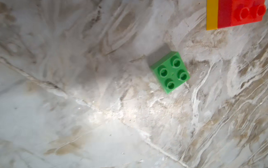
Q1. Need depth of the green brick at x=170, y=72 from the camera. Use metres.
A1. 0.149 m

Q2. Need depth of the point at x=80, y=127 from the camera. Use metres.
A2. 0.174 m

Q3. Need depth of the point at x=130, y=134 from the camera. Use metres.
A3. 0.184 m

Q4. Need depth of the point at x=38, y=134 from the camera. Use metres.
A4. 0.170 m

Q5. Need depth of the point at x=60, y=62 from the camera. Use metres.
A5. 0.154 m

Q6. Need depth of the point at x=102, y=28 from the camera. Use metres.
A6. 0.151 m

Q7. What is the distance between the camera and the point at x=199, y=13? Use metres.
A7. 0.158 m

